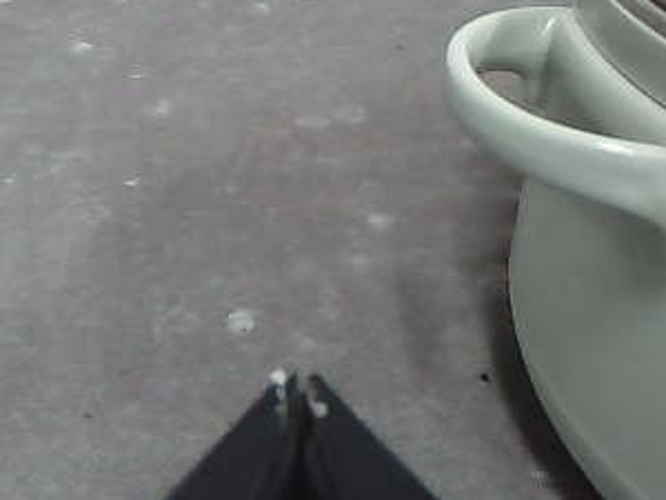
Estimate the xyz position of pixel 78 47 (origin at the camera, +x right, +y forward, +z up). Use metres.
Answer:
(-0.128, 0.499, 0.102)

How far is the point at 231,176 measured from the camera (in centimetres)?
40.3

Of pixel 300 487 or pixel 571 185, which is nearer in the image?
pixel 300 487

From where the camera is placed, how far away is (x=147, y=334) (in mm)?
325

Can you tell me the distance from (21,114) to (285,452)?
0.37 metres

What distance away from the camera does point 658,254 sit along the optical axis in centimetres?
20.3

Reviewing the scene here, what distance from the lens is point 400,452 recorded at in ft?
0.94

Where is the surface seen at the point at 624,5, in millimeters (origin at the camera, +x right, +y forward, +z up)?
(59, 206, 50)

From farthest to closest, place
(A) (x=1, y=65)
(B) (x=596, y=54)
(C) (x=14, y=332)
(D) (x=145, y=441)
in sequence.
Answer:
(A) (x=1, y=65) → (C) (x=14, y=332) → (D) (x=145, y=441) → (B) (x=596, y=54)

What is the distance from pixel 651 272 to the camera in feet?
0.68

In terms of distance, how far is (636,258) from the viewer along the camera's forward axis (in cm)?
21.0

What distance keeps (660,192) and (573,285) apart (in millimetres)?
60

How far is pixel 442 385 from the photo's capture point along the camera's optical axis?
310 mm

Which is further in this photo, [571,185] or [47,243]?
[47,243]

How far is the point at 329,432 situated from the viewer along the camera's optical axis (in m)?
0.11

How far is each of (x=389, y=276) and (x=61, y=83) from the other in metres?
0.21

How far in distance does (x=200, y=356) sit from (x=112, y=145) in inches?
5.50

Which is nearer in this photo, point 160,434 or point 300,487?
point 300,487

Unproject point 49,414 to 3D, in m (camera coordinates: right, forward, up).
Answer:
(-0.083, 0.296, -0.048)

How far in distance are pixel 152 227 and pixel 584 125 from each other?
20.0cm

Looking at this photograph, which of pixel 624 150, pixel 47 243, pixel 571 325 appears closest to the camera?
pixel 624 150

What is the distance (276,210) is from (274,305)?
57 millimetres

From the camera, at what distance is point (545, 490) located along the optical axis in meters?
0.28
